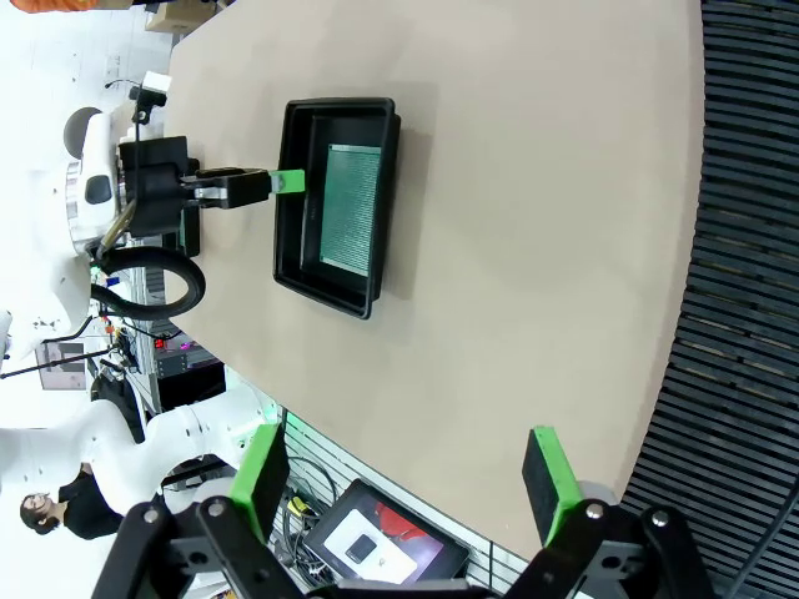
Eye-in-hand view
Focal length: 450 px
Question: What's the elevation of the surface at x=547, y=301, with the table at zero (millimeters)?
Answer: 0 millimeters

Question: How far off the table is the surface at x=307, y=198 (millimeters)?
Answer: 25 millimeters

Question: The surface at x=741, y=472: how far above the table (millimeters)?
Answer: 24 millimeters

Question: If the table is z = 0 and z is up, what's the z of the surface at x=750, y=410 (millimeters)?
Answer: 23 millimeters

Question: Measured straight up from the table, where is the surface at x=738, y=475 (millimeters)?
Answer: 23 millimeters

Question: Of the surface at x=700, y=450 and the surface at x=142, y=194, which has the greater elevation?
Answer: the surface at x=142, y=194

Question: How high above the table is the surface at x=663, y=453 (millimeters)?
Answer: 23 millimeters

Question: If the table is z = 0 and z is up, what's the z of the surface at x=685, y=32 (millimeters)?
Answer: 0 millimeters

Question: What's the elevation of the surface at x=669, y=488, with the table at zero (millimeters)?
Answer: 23 millimeters

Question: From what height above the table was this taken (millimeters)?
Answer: 292 millimeters

